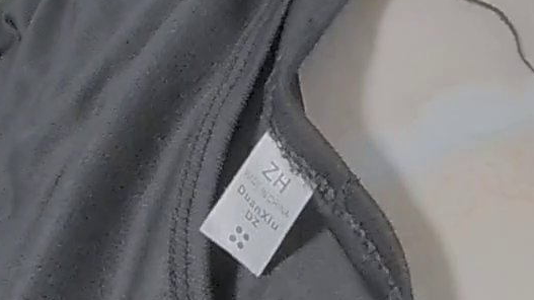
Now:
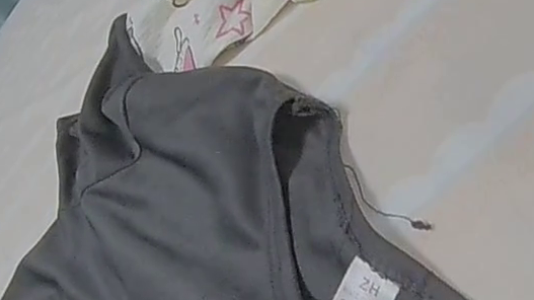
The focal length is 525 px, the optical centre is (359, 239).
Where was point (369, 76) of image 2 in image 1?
out of view
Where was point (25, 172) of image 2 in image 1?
out of view
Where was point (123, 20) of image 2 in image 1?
out of view
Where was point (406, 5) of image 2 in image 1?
out of view
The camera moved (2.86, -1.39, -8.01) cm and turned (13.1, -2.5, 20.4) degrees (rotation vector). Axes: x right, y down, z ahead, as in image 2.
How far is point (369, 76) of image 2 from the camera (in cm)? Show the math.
Match in image 1: out of view, so can't triangulate
Estimated depth ≈ 22.8 cm
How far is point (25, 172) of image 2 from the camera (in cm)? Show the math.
Match in image 1: out of view, so can't triangulate
Estimated depth ≈ 48.6 cm
